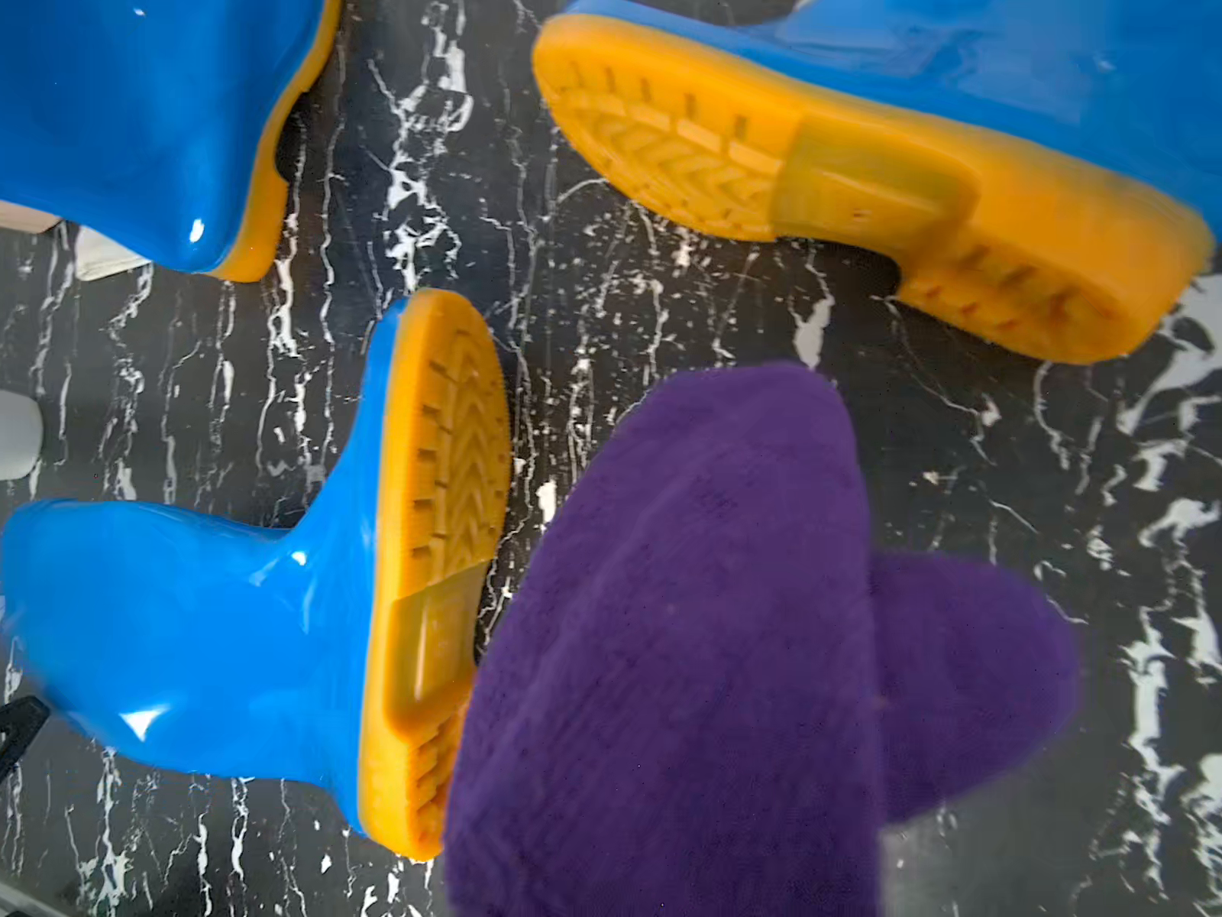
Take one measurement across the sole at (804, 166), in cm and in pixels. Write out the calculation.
Real span ≈ 22.1 cm
Endpoints: (535, 69), (1174, 301)
Span in the image = sqrt((1174 - 535)^2 + (301 - 69)^2) = 680 px
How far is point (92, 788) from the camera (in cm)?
38.1
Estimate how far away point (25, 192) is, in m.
0.238
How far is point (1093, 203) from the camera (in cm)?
14.0
